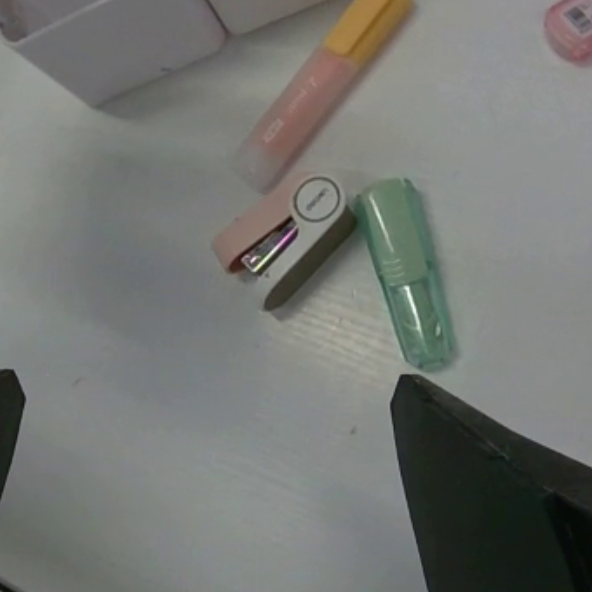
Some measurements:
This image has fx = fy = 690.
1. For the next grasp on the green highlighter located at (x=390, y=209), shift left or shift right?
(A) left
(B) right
B
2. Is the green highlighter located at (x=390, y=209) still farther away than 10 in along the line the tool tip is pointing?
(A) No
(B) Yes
A
